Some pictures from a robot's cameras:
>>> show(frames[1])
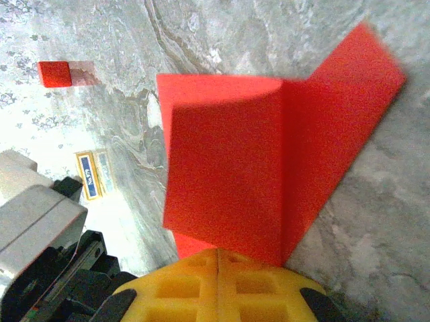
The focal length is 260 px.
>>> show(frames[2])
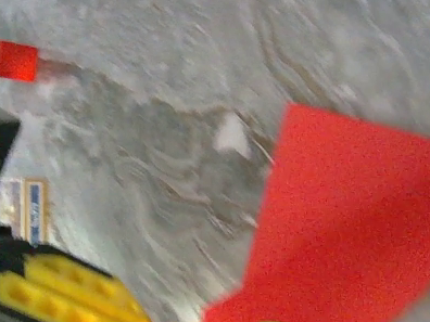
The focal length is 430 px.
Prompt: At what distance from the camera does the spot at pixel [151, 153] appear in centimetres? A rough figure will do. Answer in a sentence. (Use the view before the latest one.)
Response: The distance from the camera to the spot at pixel [151, 153] is 14 cm.

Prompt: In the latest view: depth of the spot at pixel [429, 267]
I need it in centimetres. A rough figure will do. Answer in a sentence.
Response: As far as I can tell, the spot at pixel [429, 267] is 12 cm from the camera.

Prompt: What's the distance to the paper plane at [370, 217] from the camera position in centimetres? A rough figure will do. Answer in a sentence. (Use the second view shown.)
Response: The range from the camera to the paper plane at [370, 217] is 13 cm.

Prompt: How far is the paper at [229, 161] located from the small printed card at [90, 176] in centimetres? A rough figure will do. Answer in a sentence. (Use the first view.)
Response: Taking depth into account, the paper at [229, 161] and the small printed card at [90, 176] are 28 cm apart.

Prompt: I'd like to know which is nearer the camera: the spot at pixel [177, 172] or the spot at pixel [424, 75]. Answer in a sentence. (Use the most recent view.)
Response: Depth-wise, of the spot at pixel [177, 172] and the spot at pixel [424, 75], the nearer is the spot at pixel [424, 75].

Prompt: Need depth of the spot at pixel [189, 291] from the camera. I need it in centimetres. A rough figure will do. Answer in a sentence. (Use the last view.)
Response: The camera depth at the spot at pixel [189, 291] is 20 cm.

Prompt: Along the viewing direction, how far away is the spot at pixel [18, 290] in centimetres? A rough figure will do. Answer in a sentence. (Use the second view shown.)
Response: From where the picture was taken, the spot at pixel [18, 290] is about 16 cm away.

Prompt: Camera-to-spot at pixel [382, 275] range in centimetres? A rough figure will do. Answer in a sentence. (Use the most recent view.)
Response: As far as I can tell, the spot at pixel [382, 275] is 13 cm from the camera.

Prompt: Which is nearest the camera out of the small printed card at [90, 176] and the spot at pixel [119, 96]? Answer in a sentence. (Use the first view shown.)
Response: Checking the small printed card at [90, 176] against the spot at pixel [119, 96], the one with less depth is the spot at pixel [119, 96].

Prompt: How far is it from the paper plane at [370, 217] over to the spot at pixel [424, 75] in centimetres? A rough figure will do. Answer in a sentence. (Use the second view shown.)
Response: Between the paper plane at [370, 217] and the spot at pixel [424, 75], the distance is 5 cm.

